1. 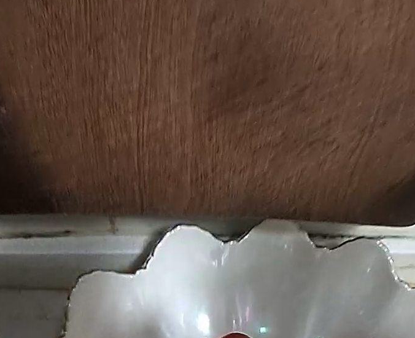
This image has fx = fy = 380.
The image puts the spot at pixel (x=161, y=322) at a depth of 20.6 cm.
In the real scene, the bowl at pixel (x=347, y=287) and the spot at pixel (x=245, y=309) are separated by 6.9 cm, point to point.
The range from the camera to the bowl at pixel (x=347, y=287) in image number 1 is 22.5 cm.
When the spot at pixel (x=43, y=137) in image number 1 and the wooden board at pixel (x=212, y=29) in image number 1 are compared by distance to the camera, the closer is the wooden board at pixel (x=212, y=29) in image number 1.
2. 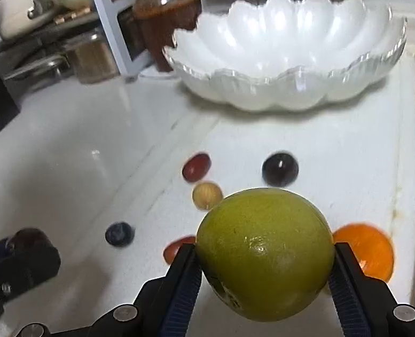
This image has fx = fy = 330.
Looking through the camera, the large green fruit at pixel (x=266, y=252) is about 9.3 cm away.
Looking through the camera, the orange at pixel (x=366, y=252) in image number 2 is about 15.5 cm away.
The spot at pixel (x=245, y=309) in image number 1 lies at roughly 22.9 cm from the camera.
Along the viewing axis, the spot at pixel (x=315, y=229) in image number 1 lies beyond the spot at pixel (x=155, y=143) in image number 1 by 7.8 cm.
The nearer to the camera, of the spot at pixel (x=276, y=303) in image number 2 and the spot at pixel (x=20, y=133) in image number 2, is the spot at pixel (x=276, y=303) in image number 2.
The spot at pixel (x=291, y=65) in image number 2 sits 39.2 cm from the camera.
